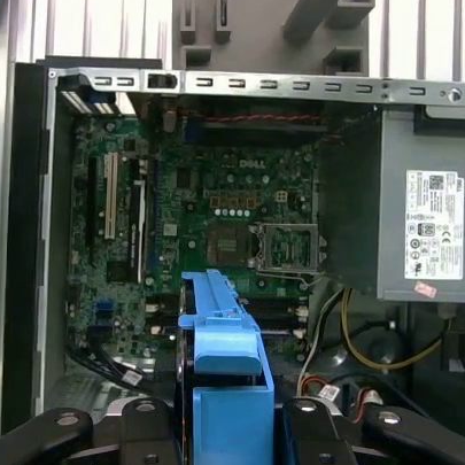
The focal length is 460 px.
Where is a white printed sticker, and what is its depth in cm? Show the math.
Pixel: (434, 193)
Edge pixels: (434, 278), (435, 171)
Size in the image = √((435 - 434)² + (278 - 171)²) = 107 px
Actual size ≈ 7.6 cm
Depth = focal length · actual size / size in the image = 460 · 7.6 / 107 = 32.7 cm
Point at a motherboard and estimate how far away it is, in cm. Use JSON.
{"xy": [165, 207], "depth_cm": 46.3}
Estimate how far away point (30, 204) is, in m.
0.305
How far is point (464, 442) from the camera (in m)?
0.100
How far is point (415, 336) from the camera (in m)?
0.457
